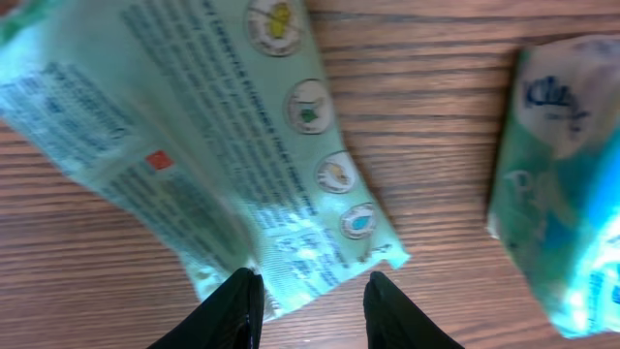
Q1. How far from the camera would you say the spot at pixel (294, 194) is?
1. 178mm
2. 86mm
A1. 2

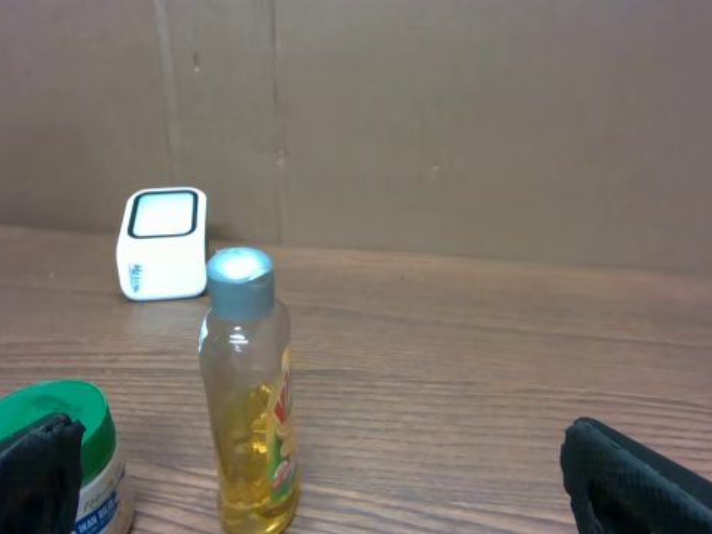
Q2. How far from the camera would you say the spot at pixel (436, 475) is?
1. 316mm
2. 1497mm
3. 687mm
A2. 1

